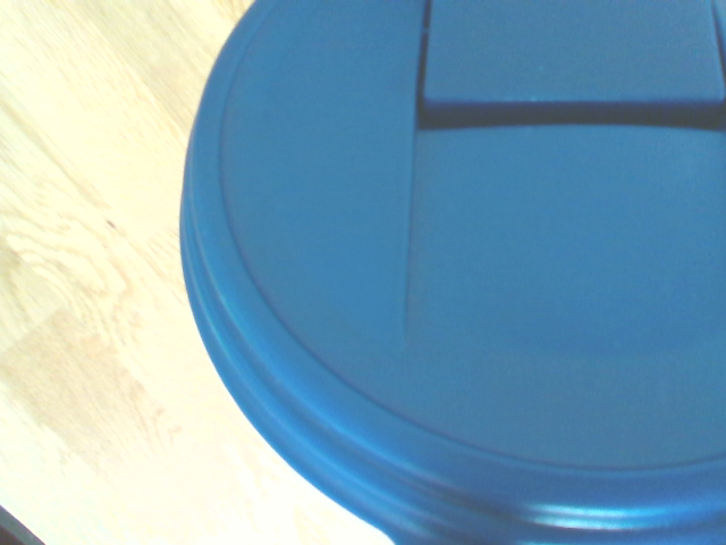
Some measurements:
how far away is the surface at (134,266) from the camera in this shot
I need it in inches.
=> The camera is 14.9 inches from the surface at (134,266).
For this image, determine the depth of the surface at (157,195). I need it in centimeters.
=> 36.8 centimeters, roughly.
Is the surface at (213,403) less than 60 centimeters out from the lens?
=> Yes.
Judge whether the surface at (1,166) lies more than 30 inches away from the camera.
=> No.
